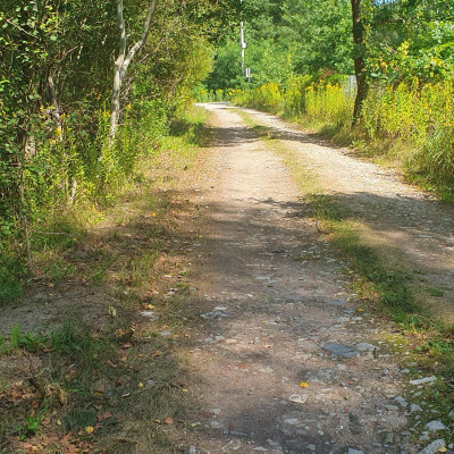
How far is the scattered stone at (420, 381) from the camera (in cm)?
371.0
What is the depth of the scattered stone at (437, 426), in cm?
323.9
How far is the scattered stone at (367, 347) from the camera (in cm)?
421.5
